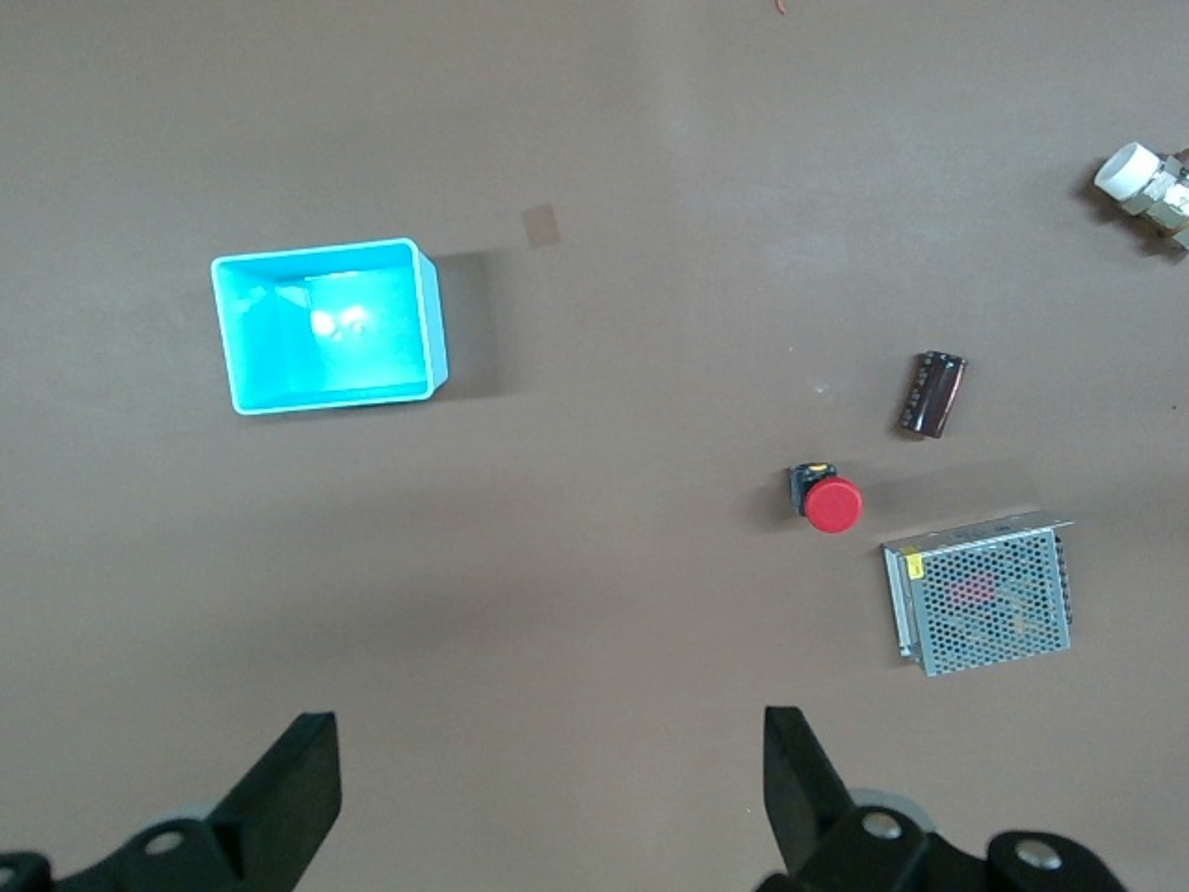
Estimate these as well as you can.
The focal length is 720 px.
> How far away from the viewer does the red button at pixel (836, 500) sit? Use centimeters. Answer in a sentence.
Looking through the camera, the red button at pixel (836, 500) is about 49.0 cm away.
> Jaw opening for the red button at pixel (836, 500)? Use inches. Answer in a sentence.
Width-wise, the red button at pixel (836, 500) comes in at 1.5 in.
